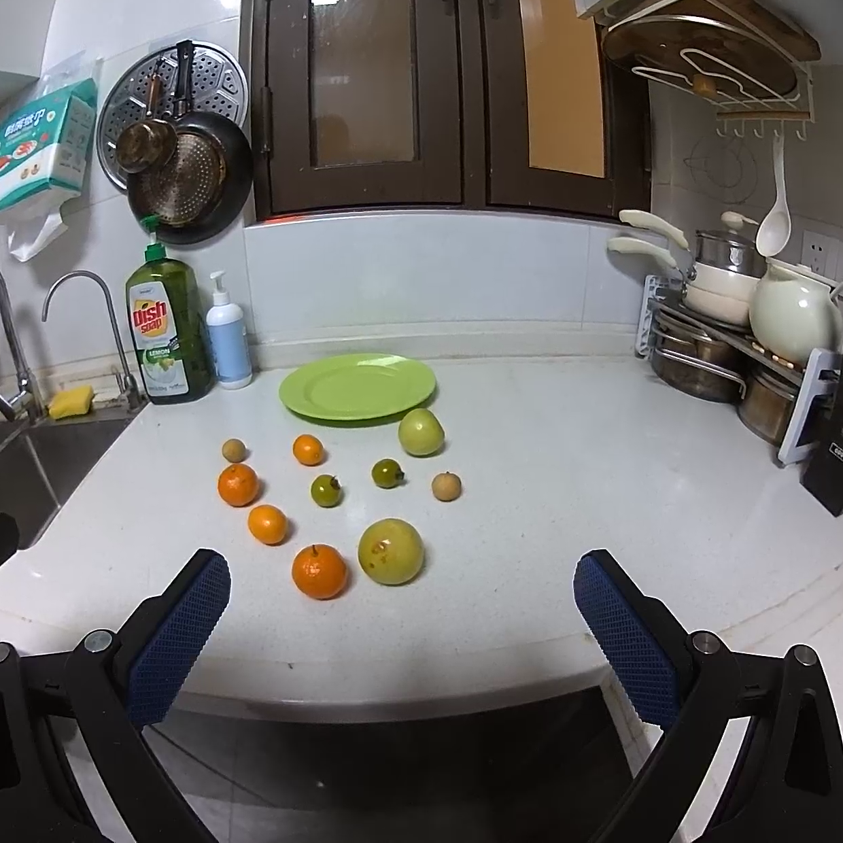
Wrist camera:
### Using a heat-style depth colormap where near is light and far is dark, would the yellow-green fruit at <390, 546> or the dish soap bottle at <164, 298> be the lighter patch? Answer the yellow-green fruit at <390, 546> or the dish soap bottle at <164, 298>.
The yellow-green fruit.

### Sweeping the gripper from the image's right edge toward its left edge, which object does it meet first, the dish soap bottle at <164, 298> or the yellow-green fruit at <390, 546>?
The yellow-green fruit.

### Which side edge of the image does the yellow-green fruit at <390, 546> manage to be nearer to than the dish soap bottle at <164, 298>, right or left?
Right.

